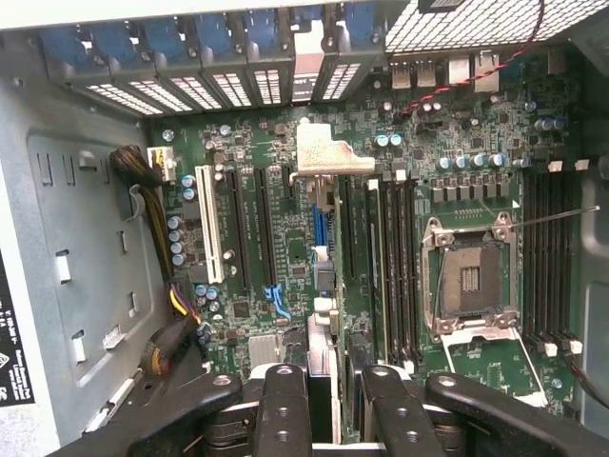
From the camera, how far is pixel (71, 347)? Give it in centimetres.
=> About 16.5 centimetres from the camera.
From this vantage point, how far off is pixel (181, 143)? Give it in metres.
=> The depth is 0.273 metres.
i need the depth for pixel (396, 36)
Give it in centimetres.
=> Looks like 20.8 centimetres.
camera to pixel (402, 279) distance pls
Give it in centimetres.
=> Estimated at 29.1 centimetres.
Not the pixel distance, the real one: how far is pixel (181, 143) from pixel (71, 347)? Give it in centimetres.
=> My estimate is 16.0 centimetres.
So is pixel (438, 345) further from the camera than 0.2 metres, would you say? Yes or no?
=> Yes
